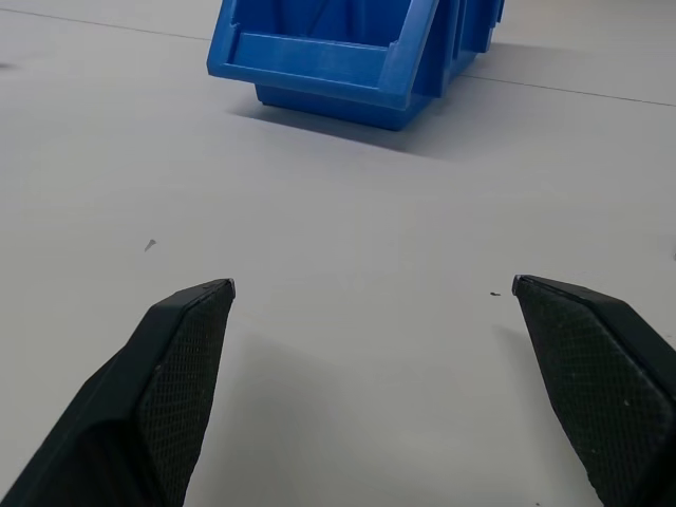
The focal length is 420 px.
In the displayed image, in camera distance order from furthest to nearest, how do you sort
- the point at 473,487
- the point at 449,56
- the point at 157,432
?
the point at 449,56 → the point at 473,487 → the point at 157,432

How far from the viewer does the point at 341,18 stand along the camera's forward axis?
27.7 centimetres

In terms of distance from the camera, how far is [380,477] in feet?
0.31

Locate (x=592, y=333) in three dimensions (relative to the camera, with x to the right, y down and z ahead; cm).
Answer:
(4.5, 1.4, 7.2)

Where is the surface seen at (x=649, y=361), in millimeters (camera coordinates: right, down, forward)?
(47, 16, 62)

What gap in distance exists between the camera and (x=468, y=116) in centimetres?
22.4

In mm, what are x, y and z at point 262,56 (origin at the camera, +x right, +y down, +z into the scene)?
(-35, -99, 208)

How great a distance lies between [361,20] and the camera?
285 millimetres

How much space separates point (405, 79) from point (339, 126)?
0.180 ft

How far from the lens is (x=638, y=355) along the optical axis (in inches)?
2.48

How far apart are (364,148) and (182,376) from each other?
162mm

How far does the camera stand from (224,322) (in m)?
0.09

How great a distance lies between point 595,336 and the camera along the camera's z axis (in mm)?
71

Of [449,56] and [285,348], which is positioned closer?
[285,348]

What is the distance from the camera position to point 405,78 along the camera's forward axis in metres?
0.18

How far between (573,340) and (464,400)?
3.6 cm

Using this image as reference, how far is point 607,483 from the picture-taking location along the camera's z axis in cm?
6.8

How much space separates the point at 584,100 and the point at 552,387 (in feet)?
0.68

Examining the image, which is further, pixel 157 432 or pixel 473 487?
pixel 473 487

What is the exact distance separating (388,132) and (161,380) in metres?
0.18

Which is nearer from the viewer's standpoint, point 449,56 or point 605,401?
point 605,401

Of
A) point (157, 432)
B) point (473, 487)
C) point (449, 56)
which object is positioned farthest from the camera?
point (449, 56)

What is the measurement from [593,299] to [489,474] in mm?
45
